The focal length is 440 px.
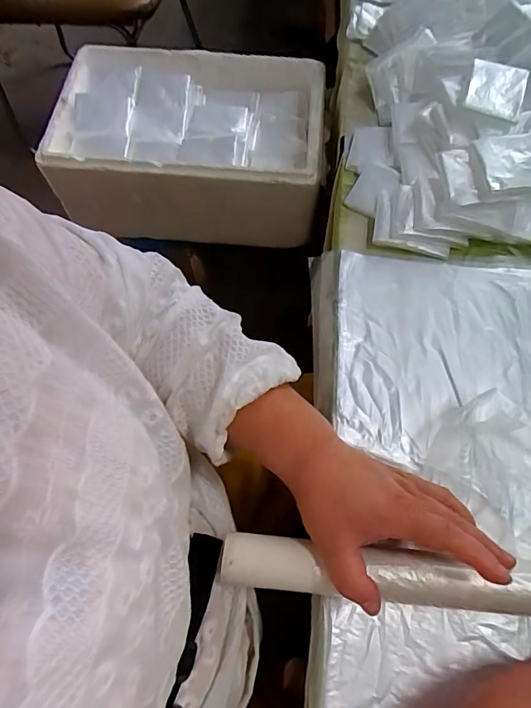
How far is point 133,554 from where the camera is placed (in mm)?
262

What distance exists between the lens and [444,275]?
0.486 meters

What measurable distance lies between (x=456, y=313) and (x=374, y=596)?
295 mm

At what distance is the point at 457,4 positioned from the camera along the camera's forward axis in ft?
1.944

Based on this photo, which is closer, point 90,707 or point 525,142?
point 90,707

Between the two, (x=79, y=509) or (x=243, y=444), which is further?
(x=243, y=444)

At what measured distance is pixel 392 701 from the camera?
13.37 inches

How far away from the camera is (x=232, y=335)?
0.363 m

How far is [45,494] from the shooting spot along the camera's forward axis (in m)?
0.223

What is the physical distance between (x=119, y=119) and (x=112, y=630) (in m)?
0.680

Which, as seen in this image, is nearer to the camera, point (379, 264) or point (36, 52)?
point (379, 264)

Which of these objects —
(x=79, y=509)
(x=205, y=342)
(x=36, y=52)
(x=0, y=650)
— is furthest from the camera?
(x=36, y=52)

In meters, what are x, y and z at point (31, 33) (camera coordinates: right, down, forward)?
(-0.785, -1.073, 1.472)

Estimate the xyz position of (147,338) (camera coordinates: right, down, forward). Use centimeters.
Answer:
(-9.8, -1.3, 36.4)

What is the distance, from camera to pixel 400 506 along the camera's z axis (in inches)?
13.06

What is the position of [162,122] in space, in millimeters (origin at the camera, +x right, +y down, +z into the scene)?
(-162, -363, 688)

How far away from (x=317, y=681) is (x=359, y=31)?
79.0 centimetres

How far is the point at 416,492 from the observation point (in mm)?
353

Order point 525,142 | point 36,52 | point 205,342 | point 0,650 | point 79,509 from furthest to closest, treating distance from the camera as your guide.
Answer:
point 36,52
point 525,142
point 205,342
point 79,509
point 0,650

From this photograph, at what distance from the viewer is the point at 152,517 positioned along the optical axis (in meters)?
0.288

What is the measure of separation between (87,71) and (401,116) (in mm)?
486

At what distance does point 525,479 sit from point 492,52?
1.691ft

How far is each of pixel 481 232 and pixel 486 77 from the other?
0.640 ft
